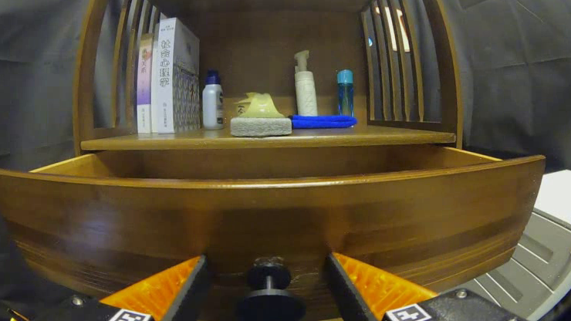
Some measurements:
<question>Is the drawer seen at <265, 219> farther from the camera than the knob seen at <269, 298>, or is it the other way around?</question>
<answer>drawer</answer>
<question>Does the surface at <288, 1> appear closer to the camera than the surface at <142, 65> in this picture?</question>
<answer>No.</answer>
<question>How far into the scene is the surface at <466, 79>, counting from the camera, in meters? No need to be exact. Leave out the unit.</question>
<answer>0.89</answer>
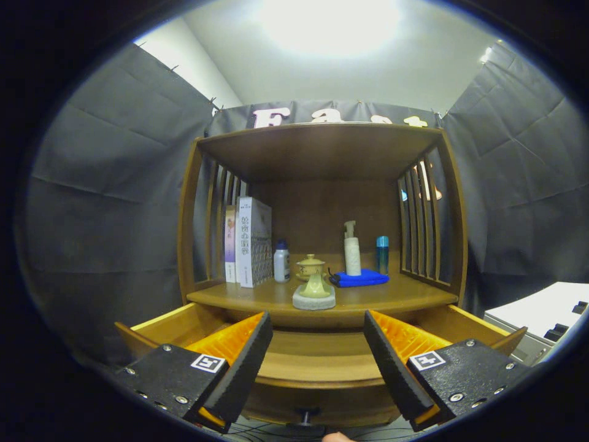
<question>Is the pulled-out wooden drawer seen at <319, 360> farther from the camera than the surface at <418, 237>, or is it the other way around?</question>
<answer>surface at <418, 237></answer>
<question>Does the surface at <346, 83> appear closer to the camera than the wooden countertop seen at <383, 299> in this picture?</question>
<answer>No.</answer>
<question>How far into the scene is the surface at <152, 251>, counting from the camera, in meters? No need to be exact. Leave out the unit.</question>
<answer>0.75</answer>
